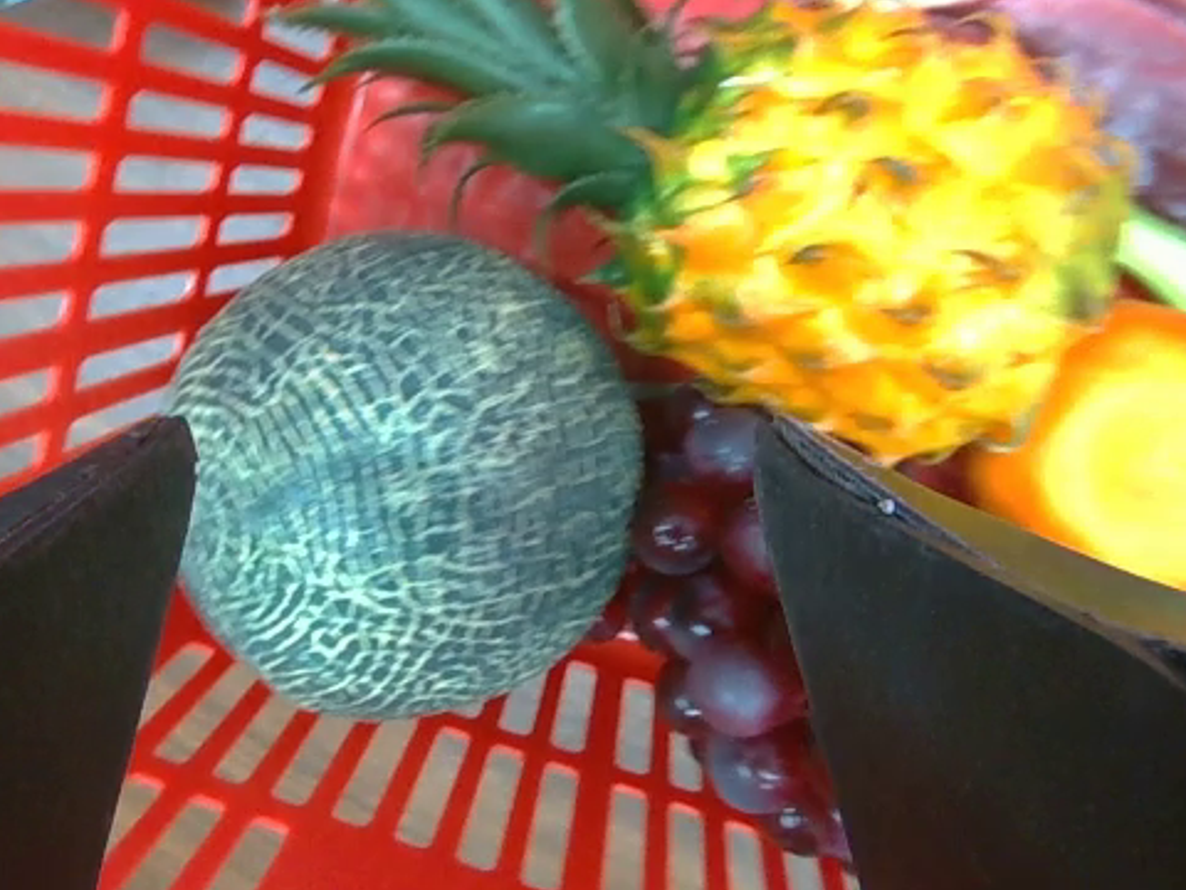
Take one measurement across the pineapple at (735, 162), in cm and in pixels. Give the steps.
True size ≈ 18.3 cm
Edges: (321, 2), (1106, 307)
Apparent size = √((1106 − 321)² + (307 − 2)²) = 842 px
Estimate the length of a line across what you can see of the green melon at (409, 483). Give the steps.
True size ≈ 10.6 cm
Edges: (392, 234), (426, 713)
Apparent size = √((426 − 392)² + (713 − 234)²) = 480 px
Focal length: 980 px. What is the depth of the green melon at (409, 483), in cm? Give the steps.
Distance from the camera = focal length × true size ÷ apparent size = 980 × 10.6 ÷ 480 = 21.6 cm
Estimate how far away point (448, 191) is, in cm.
30.4
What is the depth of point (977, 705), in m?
0.083
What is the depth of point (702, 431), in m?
0.223
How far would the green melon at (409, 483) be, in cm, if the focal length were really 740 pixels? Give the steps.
Distance from the camera = focal length × true size ÷ apparent size = 740 × 10.6 ÷ 480 = 16.3 cm
